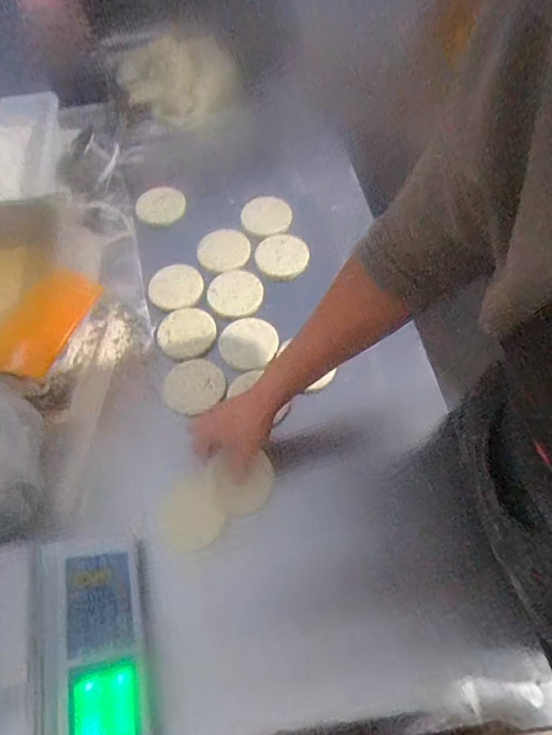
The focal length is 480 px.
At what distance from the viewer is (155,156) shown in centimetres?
112.3

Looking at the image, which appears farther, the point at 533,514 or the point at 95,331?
the point at 95,331

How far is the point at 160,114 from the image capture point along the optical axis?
1063mm

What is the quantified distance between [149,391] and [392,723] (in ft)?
1.833

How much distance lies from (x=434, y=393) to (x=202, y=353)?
0.403 metres

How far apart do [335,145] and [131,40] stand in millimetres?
535

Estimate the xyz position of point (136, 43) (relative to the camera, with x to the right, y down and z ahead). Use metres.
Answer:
(-0.327, -0.759, 1.127)

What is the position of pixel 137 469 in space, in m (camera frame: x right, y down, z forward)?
(-0.204, 0.150, 0.708)

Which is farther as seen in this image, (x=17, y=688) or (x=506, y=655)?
(x=506, y=655)

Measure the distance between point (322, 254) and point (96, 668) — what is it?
725 mm

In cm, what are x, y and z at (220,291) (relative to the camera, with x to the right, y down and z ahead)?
(-9.7, -13.2, 84.6)

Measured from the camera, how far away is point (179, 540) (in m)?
0.662

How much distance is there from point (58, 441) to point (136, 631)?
0.298 meters

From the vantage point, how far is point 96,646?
552mm

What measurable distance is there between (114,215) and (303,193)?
15.55 inches

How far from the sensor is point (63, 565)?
56.5cm

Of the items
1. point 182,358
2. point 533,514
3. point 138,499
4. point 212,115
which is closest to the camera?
point 533,514

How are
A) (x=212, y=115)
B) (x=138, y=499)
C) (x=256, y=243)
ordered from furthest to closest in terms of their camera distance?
(x=212, y=115) → (x=256, y=243) → (x=138, y=499)

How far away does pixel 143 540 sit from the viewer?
0.650 meters

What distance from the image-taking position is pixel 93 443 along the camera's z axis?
28.88 inches

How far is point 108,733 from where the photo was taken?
20.63 inches

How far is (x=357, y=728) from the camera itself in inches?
23.39

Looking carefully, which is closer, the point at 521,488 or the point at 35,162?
the point at 521,488
